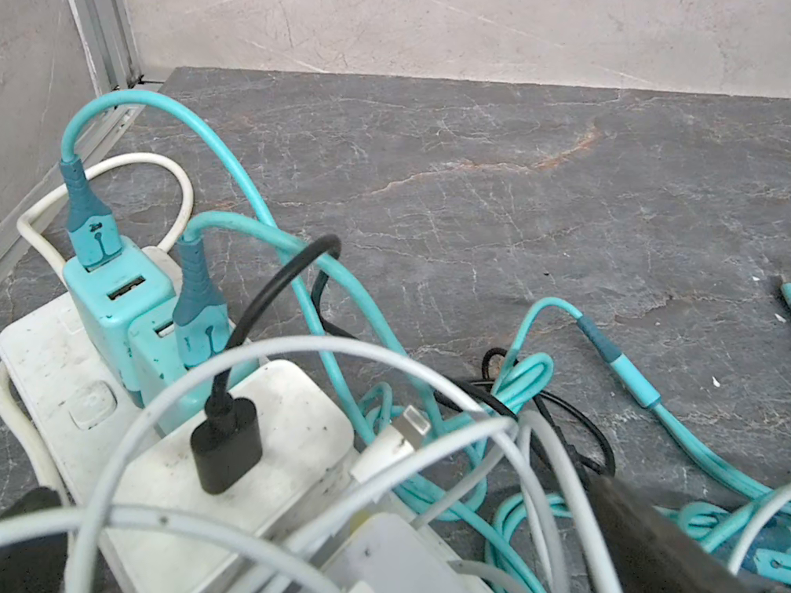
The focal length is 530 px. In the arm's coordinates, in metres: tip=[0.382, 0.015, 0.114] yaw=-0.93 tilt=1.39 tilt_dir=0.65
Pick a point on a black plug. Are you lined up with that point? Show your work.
Black plug: pixel (224, 445)
Where the gripper would land if lowered vertically: (324, 570)
Error right in the image ~ -0.019 m
Error up in the image ~ 0.014 m
Image right, in the arm's axes = (cos(yaw), sin(yaw)) = (cos(-0.93), sin(-0.93)) = (0.598, -0.802)
Image up, in the arm's axes = (-sin(yaw), cos(yaw)) = (0.802, 0.598)
Move = error right * image right + error up * image up = -0.019 * (0.598, -0.802) + 0.014 * (0.802, 0.598) = (0.000, 0.024) m
New position = tip + move = (0.382, 0.015) + (0.000, 0.024) = (0.382, 0.039) m
Length of the move = sqrt(0.000**2 + 0.024**2) = 0.024 m
Lined up (within 0.02 m)? 0.024 >= 0.02, so no
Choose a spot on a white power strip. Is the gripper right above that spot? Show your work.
White power strip: pixel (49, 360)
Where the gripper would land if lowered vertically: (324, 570)
Error right in the image ~ -0.112 m
Error up in the image ~ 0.094 m
Image right, in the arm's axes = (cos(yaw), sin(yaw)) = (cos(-0.93), sin(-0.93)) = (0.598, -0.802)
Image up, in the arm's axes = (-sin(yaw), cos(yaw)) = (0.802, 0.598)
Move = error right * image right + error up * image up = -0.112 * (0.598, -0.802) + 0.094 * (0.802, 0.598) = (0.008, 0.146) m
New position = tip + move = (0.382, 0.015) + (0.008, 0.146) = (0.390, 0.161) m
Length of the move = sqrt(0.008**2 + 0.146**2) = 0.146 m
Lined up (within 0.02 m)? 0.146 >= 0.02, so no
